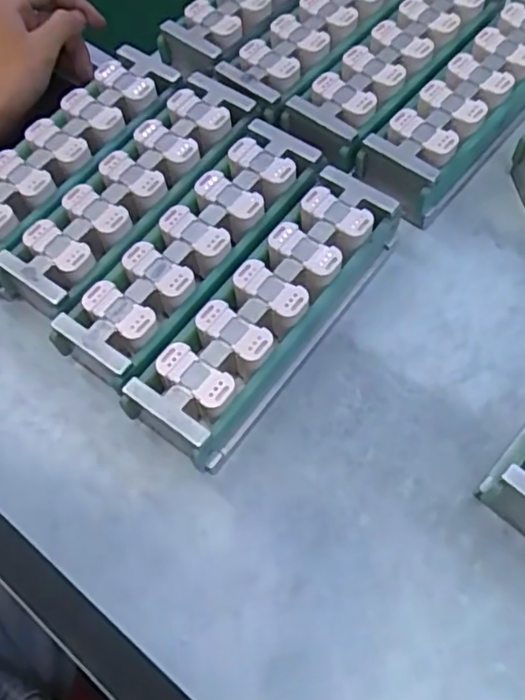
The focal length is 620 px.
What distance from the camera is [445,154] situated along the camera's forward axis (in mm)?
391

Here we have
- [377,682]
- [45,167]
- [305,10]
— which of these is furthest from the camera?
[305,10]

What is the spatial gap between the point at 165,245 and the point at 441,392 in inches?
7.28

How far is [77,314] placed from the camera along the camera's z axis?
352 mm

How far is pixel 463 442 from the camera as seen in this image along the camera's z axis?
1.152 feet

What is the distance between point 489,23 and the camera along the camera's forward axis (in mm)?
454

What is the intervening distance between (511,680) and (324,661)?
0.090 meters

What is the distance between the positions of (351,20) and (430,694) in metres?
0.437

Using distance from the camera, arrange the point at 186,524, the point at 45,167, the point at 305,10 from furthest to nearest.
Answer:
1. the point at 305,10
2. the point at 45,167
3. the point at 186,524

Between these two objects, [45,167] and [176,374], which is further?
[45,167]

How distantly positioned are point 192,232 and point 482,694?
0.287 metres

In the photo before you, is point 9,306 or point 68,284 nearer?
point 68,284

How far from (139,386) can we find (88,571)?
4.03 inches

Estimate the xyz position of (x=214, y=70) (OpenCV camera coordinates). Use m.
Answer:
(-0.034, -0.195, 0.437)

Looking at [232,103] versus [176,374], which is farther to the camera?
[232,103]

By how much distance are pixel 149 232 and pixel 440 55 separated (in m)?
0.246

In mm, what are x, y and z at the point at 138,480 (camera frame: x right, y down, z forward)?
(-70, 74, 352)

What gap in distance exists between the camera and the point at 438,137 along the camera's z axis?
0.393 meters

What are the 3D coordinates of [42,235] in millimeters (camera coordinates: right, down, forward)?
(-131, -68, 373)

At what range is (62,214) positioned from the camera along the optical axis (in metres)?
0.384

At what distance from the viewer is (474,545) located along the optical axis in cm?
32.8

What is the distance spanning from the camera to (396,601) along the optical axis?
0.316 m

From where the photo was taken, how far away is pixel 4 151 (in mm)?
404
